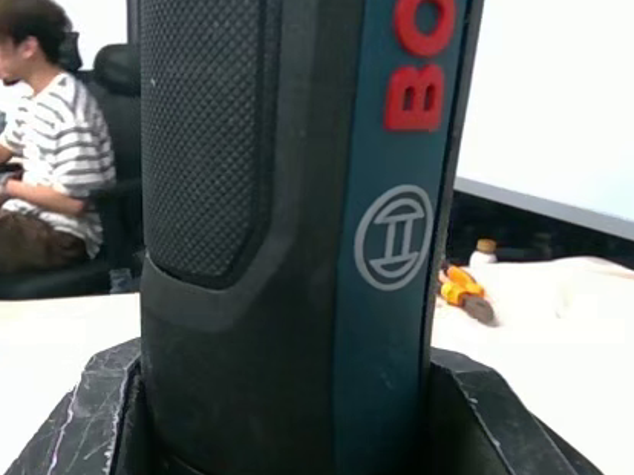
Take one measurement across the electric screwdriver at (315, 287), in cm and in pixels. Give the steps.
True span ≈ 3.3 cm
Edges: (143, 287), (432, 287)
Span in the image = 432 - 143 = 289 px
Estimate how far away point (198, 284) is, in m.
0.07
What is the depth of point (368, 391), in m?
0.07
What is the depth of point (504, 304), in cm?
64.4
